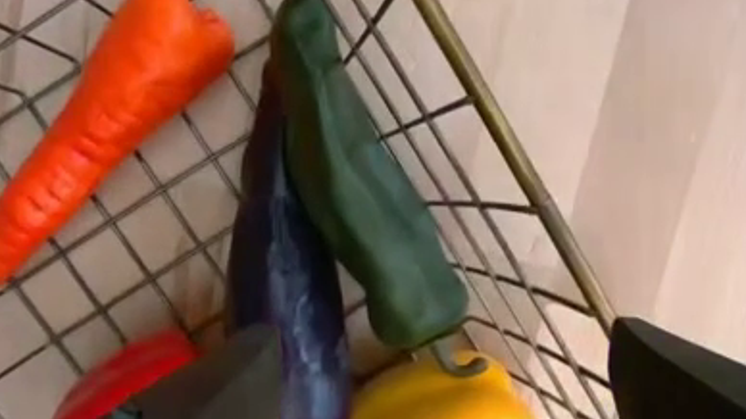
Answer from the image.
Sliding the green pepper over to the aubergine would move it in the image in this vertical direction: down.
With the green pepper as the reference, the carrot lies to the left in the picture.
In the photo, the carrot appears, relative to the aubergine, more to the left.
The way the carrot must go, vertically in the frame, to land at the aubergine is down.
